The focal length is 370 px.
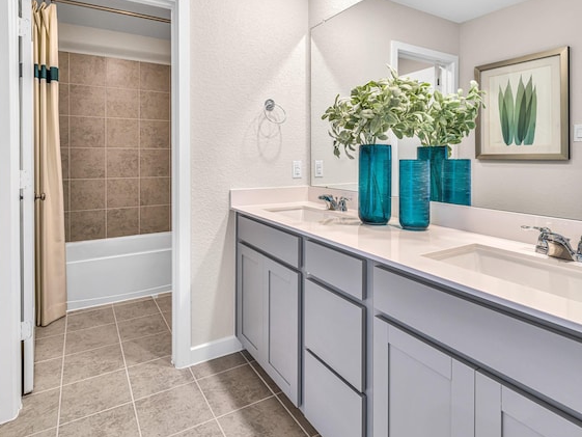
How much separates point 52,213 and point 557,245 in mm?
2929

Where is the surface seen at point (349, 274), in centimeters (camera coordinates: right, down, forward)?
(19, 19, 125)

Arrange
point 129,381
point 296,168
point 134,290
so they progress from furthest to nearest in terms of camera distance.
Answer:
point 134,290 → point 296,168 → point 129,381

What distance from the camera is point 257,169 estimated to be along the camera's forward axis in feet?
7.37

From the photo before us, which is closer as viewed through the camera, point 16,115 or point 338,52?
point 16,115

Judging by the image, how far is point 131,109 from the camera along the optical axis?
351cm

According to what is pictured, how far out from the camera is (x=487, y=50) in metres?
1.38

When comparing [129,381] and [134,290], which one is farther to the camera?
[134,290]

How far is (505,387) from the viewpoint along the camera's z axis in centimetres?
79

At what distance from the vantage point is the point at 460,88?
1.48 m

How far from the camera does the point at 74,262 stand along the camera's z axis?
2.92 metres

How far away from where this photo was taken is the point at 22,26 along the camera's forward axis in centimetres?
169

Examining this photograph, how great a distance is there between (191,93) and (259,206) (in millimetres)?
730

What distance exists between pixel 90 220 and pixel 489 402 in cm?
345

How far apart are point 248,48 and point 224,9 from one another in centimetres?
23

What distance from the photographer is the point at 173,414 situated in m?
1.70

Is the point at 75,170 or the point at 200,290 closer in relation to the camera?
the point at 200,290

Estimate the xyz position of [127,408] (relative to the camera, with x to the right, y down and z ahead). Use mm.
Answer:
(-758, 876, 1745)

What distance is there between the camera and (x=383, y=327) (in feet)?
3.68

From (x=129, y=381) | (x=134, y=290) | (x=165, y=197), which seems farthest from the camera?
(x=165, y=197)

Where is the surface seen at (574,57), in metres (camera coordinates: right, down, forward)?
(0.87, -0.50, 1.14)

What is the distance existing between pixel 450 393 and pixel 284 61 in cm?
200

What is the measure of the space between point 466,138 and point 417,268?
75cm
